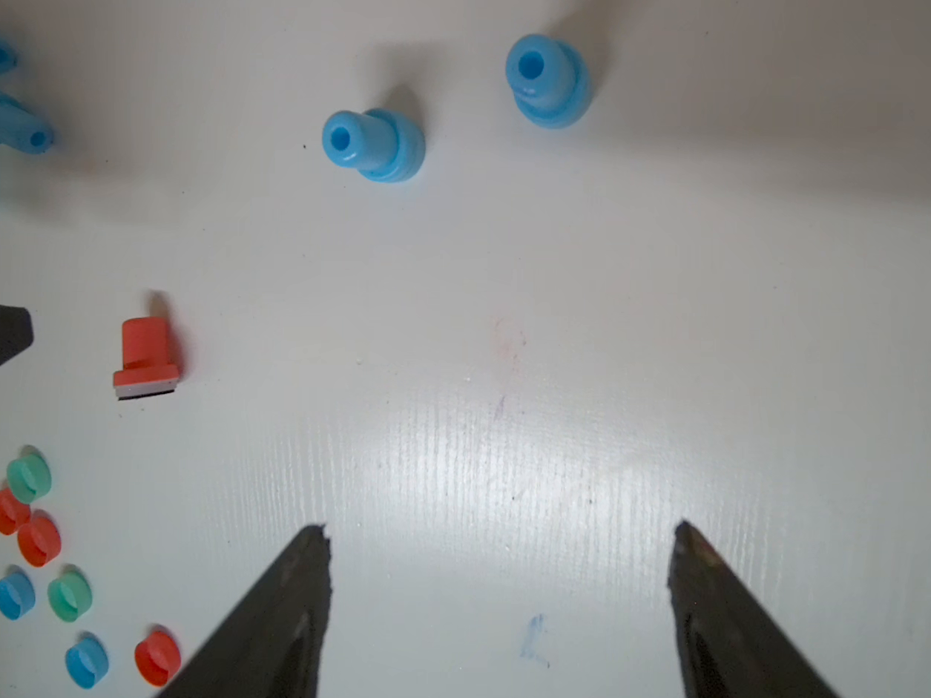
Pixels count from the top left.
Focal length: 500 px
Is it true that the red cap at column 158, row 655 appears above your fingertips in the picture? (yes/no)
No.
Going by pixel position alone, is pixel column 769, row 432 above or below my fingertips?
Pixel column 769, row 432 appears above the fingertips in the picture.
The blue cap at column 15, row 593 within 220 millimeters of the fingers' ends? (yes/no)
no
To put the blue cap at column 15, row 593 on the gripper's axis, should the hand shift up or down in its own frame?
The gripper should go down.
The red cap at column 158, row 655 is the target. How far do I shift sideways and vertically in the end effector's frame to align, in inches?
Go 7.8 inches left and 8.7 inches down.
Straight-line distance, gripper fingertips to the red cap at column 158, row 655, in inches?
Estimated at 12.3 inches.
